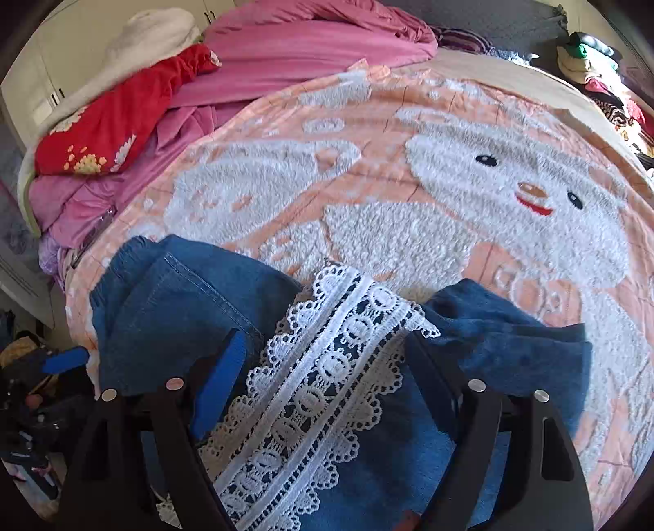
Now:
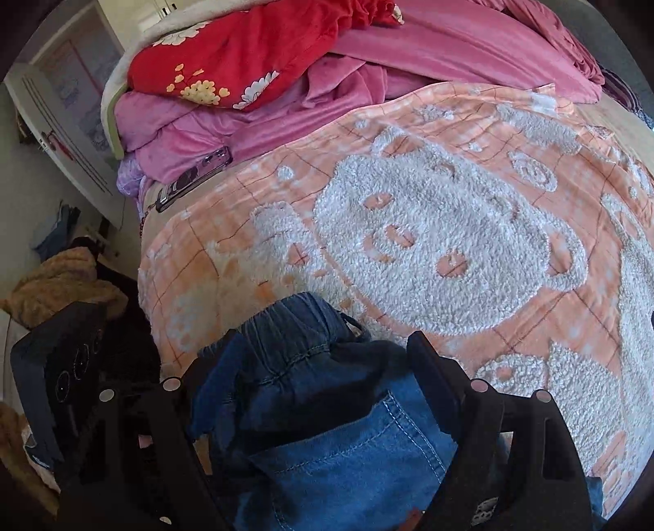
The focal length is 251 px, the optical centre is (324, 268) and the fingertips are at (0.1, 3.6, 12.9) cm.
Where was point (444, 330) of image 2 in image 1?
[235, 237]
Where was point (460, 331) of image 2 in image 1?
[246, 232]
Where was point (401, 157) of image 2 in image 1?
[215, 161]
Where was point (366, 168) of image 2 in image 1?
[190, 176]
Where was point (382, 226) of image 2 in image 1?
[200, 204]
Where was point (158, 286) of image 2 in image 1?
[78, 306]
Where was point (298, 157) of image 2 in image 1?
[153, 189]
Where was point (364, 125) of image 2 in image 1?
[195, 152]
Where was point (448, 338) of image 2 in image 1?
[239, 240]
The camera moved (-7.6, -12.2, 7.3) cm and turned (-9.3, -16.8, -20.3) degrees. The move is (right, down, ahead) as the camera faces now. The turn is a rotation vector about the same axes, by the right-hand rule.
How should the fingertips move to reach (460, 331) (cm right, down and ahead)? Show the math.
In image 1: (246, 232)
Lens distortion: too large to triangulate
Depth ≈ 14.7 cm
Right of the camera ≈ 9.1 cm
Down from the camera ≈ 4.2 cm
From the fingertips = (right, down, depth) - fingertips = (9.1, 4.2, 14.7) - (0.1, 3.6, 12.9) = (9.0, 0.6, 1.8) cm
Between the fingers? no
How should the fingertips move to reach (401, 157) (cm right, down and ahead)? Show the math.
In image 1: (215, 161)
Lens distortion: too large to triangulate
Depth ≈ 23.3 cm
Right of the camera ≈ 8.0 cm
Down from the camera ≈ -11.6 cm
From the fingertips = (right, down, depth) - fingertips = (8.0, -11.6, 23.3) - (0.1, 3.6, 12.9) = (7.9, -15.2, 10.4) cm
Between the fingers? no
